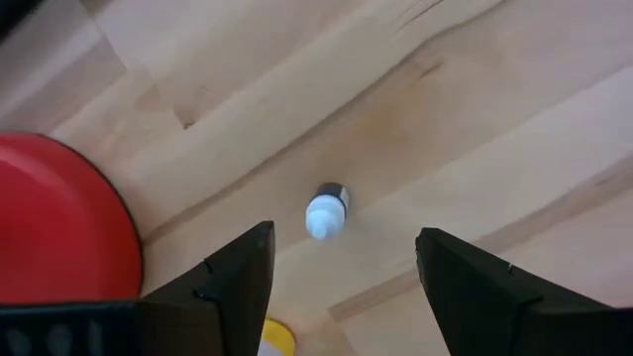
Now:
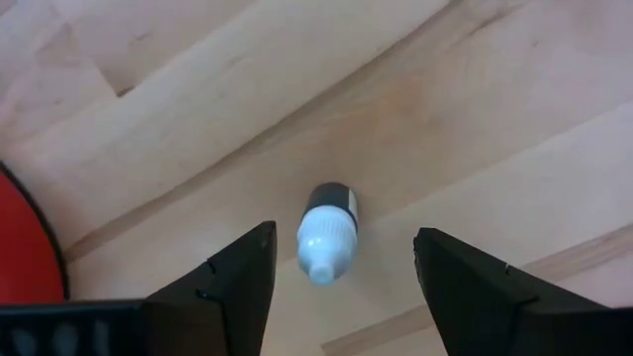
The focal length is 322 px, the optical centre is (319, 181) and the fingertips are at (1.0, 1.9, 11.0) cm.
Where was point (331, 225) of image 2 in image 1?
[327, 205]
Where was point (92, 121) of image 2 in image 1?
[166, 146]
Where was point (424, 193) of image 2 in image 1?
[398, 186]
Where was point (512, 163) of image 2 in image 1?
[460, 162]
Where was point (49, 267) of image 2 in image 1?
[131, 252]
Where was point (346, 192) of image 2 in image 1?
[340, 188]
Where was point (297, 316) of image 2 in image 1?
[308, 283]
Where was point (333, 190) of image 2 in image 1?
[330, 187]
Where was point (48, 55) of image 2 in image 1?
[141, 103]
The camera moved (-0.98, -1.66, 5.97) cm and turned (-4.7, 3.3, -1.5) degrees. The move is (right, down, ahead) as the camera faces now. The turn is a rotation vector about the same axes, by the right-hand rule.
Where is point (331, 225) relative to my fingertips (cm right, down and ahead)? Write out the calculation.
In image 1: (327, 205)
Lens distortion: small
Without the rotation = (327, 205) rotated by (4.7, -3.3, 1.5) degrees = (308, 178)
Disparity in y = 178 - 225 = -47 px
Pixels from centre = 178 - 181 = -3 px
Depth = (focal length * move down - pixels from centre * move ahead) / disparity = (322 * (-1.66) - (-3) * 5.97) / (-47) = (-534.52 - (-17.91)) / (-47) = -516.61 / (-47) = 11.0 cm
Right of the camera = (x - centre x) * depth / focal length = (331 - 319) * 11.0 / 322 = 0.4 cm
Down from the camera = (y - centre y) * depth / focal length = (225 - 181) * 11.0 / 322 = 1.5 cm
From the fingertips = (right, down, depth) - fingertips = (0.4, 1.5, 11.0) - (1.0, 1.9, 11.0) = (-0.6, -0.4, 0.0) cm
Is that point where the fingertips would close? yes
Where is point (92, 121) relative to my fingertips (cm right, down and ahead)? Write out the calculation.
In image 1: (166, 146)
Lens distortion: small
Without the rotation = (166, 146) rotated by (4.7, -3.3, 1.5) degrees = (142, 113)
Disparity in x = 142 - 92 = 50 px
Pixels from centre = 142 - 319 = -177 px
Depth = (focal length * move right - pixels from centre * move ahead) / disparity = (322 * (-0.98) - (-177) * 5.97) / 50 = (-315.56 - (-1056.69)) / 50 = 741.13 / 50 = 14.8 cm
Right of the camera ≈ -10.6 cm
Down from the camera ≈ -2.8 cm
From the fingertips = (right, down, depth) - fingertips = (-10.6, -2.8, 14.8) - (1.0, 1.9, 11.0) = (-11.6, -4.7, 3.8) cm
Is that point where the fingertips would close? no
